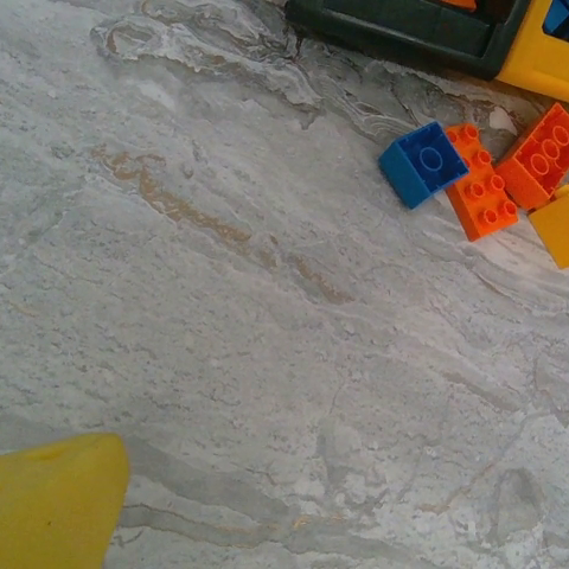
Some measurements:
Input: Is the blue square brick @ (421, 165) less broad than 2 cm?
Output: No
Input: Keeping the camera still, which direction would the blue square brick @ (421, 165) have to move to be centred left-to-right in the image? Answer left or right.
Output: left
